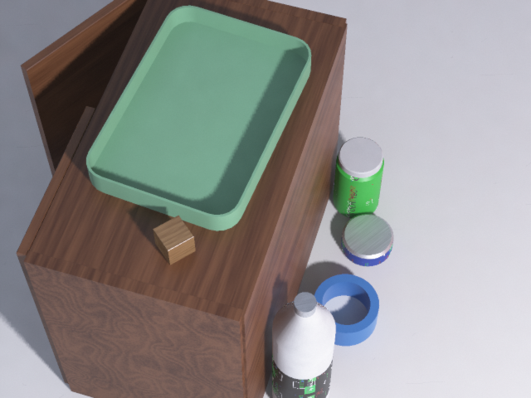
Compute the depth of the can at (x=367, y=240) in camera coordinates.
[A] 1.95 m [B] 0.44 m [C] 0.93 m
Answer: [A]
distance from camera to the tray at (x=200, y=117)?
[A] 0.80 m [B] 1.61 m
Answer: [B]
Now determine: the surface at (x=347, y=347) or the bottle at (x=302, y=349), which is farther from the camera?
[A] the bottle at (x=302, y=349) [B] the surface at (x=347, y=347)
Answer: [B]
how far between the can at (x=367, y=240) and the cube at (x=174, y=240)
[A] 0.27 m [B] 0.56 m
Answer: [B]
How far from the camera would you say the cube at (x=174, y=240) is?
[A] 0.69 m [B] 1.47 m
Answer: [B]
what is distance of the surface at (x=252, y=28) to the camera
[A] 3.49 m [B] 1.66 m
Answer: [B]
